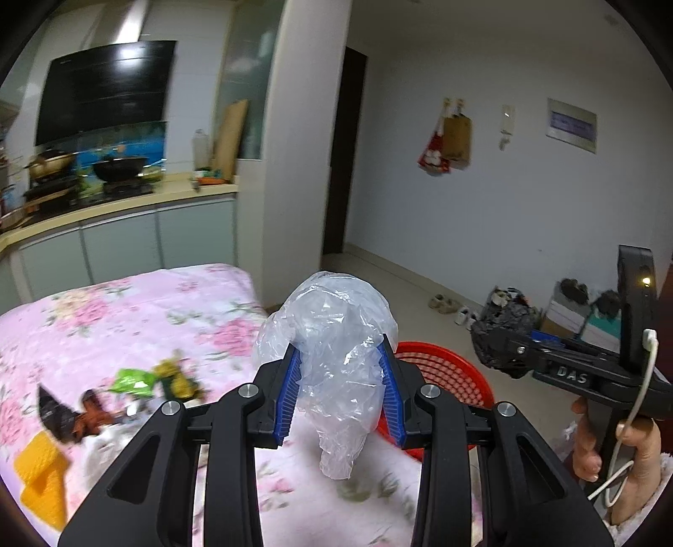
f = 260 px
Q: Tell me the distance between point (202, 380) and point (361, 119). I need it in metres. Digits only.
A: 2.458
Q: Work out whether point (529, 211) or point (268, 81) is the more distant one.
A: point (529, 211)
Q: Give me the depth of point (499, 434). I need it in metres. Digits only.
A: 0.052
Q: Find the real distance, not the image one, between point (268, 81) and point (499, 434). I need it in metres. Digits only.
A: 1.091
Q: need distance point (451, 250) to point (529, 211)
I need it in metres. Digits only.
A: 0.701
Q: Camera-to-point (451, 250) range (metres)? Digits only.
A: 1.859
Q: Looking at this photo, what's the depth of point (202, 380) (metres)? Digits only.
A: 0.258
